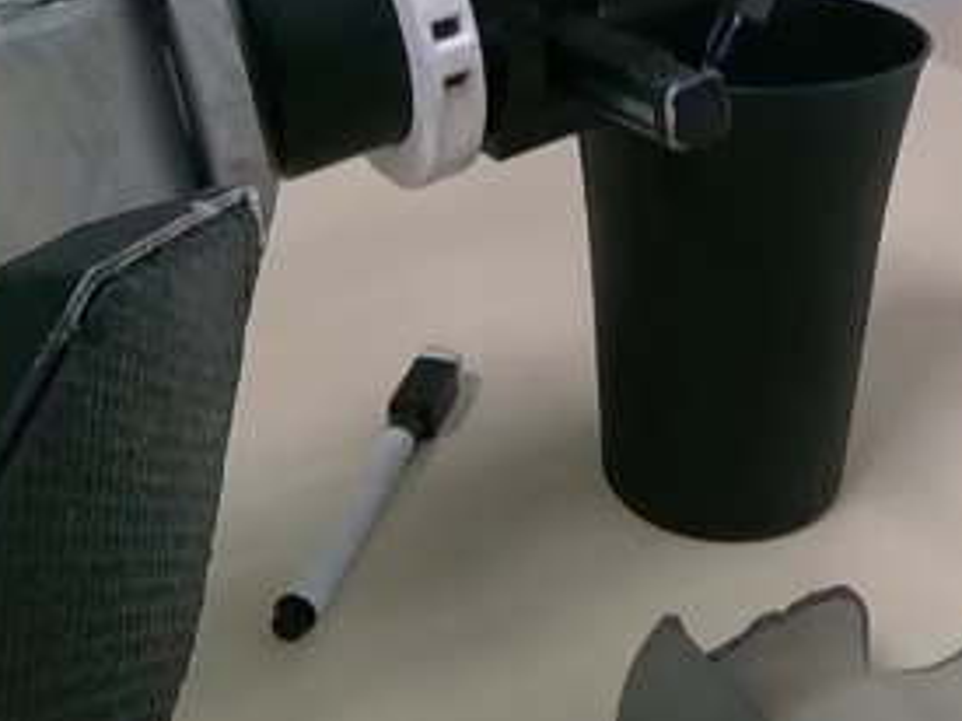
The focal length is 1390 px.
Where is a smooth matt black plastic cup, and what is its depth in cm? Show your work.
Location: (736, 253)
Opposite edges: (588, 230), (869, 287)
Span in the image = sqrt((869 - 588)**2 + (287 - 230)**2) = 287 px
True span ~ 6.5 cm
Distance from the camera = focal length * true span / span in the image = 1390 * 6.5 / 287 = 31.5 cm
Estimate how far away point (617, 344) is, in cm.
31.6
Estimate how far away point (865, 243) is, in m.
0.312
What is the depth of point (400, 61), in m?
0.227
